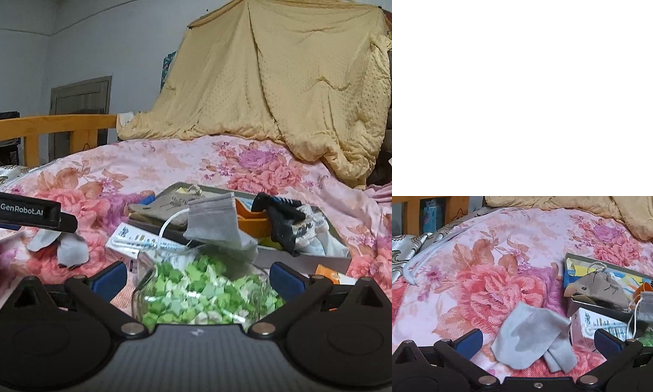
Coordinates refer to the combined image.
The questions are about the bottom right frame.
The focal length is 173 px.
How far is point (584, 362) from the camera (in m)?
0.19
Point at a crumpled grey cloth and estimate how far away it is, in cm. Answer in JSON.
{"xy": [534, 345], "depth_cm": 16.5}
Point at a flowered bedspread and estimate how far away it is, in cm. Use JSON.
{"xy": [495, 277], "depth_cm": 26.4}
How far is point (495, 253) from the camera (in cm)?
31.4
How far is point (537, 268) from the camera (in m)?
0.35
